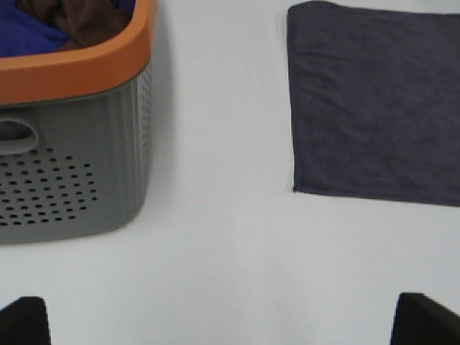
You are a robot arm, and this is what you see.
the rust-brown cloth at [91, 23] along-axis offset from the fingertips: 378 mm
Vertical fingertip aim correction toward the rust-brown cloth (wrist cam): up
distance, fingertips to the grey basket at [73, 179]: 245 mm
